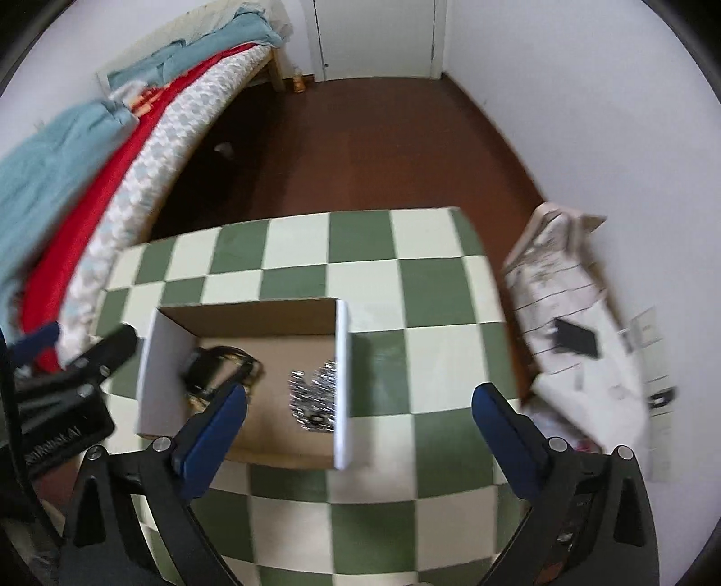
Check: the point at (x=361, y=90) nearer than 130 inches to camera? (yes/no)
Yes.
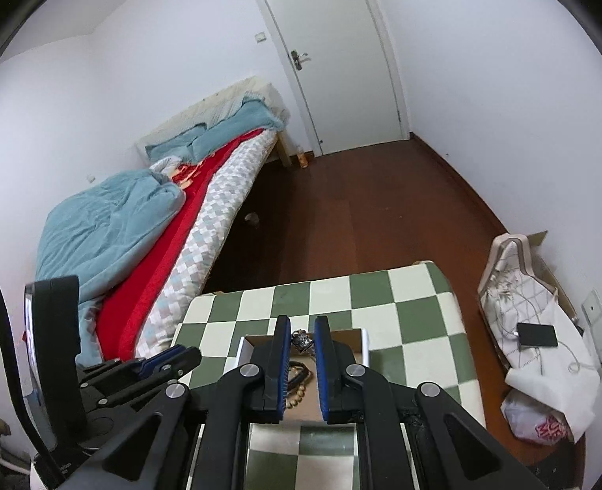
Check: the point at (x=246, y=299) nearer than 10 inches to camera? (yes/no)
No.
